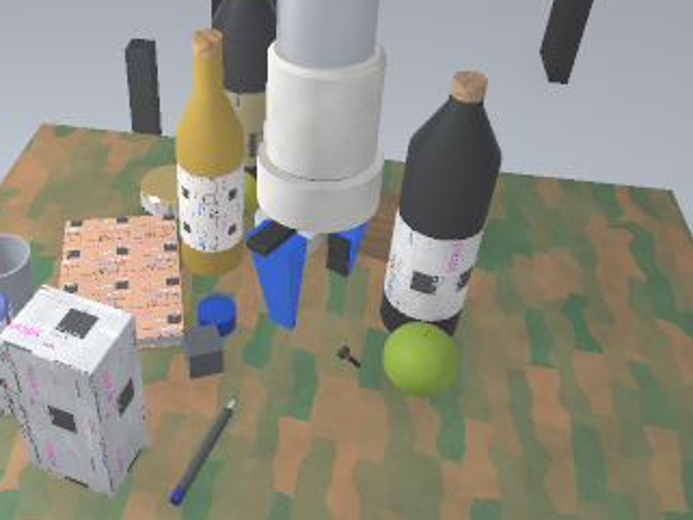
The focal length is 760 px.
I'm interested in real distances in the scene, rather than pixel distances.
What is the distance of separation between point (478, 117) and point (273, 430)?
360mm

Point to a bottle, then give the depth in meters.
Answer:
(210,167), 0.800 meters

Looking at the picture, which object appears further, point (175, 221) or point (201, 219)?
point (175, 221)

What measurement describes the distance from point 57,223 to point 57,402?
1.301 ft

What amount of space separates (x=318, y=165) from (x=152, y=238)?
56.5 centimetres

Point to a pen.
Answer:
(201, 454)

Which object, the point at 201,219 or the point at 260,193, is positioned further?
the point at 201,219

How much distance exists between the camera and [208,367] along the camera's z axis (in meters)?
0.798

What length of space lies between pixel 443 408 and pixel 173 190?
0.428m

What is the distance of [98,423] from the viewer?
0.618 m

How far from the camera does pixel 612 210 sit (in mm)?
1081

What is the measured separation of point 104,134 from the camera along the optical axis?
110.4 cm

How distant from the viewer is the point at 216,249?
34.78 inches

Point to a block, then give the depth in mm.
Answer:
(204, 350), 783 mm

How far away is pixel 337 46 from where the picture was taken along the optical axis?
0.372 m

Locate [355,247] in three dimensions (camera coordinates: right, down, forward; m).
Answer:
(0.005, -0.009, 0.512)

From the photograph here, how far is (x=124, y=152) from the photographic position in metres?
1.077

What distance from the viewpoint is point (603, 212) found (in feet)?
3.531

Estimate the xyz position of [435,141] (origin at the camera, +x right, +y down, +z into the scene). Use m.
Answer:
(0.081, -0.110, 0.711)
